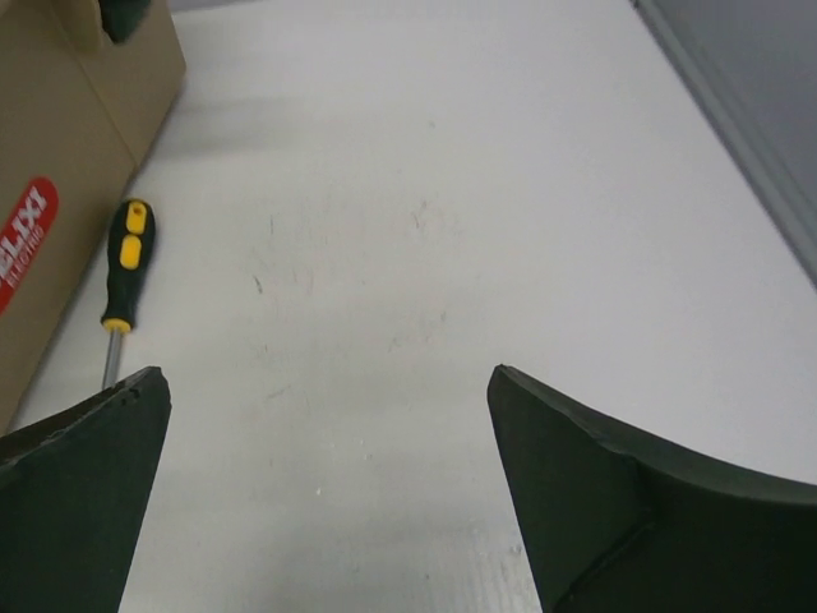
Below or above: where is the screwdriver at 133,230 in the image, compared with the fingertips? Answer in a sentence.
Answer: The screwdriver at 133,230 appears above the fingertips in the image.
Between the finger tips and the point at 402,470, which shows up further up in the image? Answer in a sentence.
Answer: The finger tips are further up in the image.
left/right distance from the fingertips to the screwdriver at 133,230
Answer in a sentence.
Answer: Taken left-right from the claw, the screwdriver at 133,230 is located 0.115 m left.
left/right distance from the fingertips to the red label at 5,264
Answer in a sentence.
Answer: Taken left-right from the claw, the red label at 5,264 is located 0.154 m left.
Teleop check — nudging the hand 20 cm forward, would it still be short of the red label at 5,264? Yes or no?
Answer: no
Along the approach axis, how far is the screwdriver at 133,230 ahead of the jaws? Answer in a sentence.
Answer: In the gripper's forward direction, the gap from the tips to the screwdriver at 133,230 measures 0.157 m.
